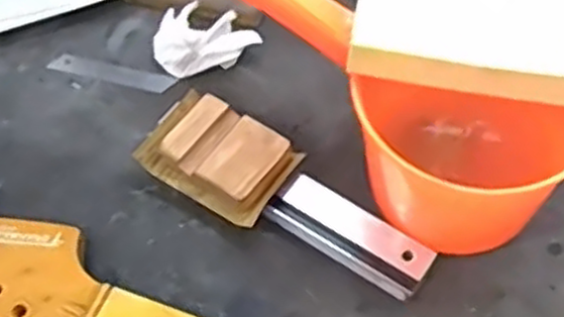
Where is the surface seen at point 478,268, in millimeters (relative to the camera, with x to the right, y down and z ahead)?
(140, 78, 524)

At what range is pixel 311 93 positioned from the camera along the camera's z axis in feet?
1.955

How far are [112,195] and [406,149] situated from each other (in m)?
0.221

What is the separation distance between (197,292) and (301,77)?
187 mm

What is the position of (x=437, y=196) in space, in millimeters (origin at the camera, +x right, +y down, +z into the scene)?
(106, 26, 509)

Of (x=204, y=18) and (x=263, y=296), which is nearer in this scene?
(x=263, y=296)

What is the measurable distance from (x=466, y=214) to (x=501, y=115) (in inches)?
3.04

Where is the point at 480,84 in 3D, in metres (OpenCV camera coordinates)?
(0.119, -0.044, 0.442)

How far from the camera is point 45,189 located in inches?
23.12

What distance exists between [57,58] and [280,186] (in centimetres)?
23.5

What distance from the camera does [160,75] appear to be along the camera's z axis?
0.629m

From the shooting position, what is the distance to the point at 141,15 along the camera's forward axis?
662 mm

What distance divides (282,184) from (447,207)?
0.393 ft

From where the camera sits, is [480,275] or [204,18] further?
[204,18]

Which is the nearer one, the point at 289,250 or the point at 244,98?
the point at 289,250

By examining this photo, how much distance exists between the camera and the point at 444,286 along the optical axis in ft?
1.716

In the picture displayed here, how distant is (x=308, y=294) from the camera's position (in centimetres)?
52.7

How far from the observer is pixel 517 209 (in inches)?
19.92

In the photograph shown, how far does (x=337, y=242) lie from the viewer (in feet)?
1.766

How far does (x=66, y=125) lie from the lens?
61.5cm

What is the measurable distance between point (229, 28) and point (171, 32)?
0.047m
